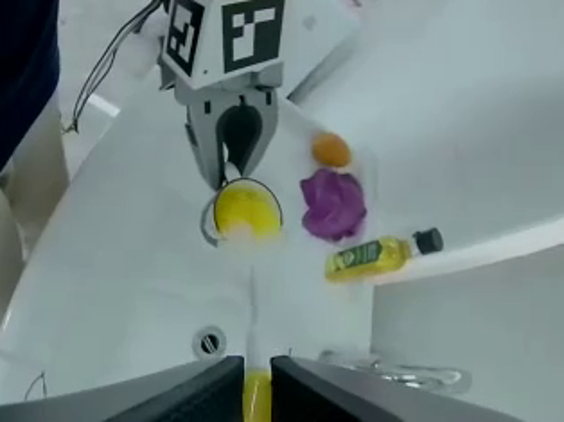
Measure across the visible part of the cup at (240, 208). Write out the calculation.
Real span ≈ 5.7 cm
Endpoints: (236, 178), (244, 233)
Apparent span = √((244 − 236)² + (233 − 178)²) = 56 px
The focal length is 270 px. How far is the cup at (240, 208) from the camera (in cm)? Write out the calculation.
Distance = focal length × real span / apparent span = 270 × 5.7 / 56 = 27.5 cm
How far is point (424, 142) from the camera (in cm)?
51.7
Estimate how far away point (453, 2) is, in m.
0.612
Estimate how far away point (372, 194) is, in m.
0.570
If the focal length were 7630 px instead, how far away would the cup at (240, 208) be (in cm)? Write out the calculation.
Distance = focal length × real span / apparent span = 7630 × 5.7 / 56 = 776.6 cm
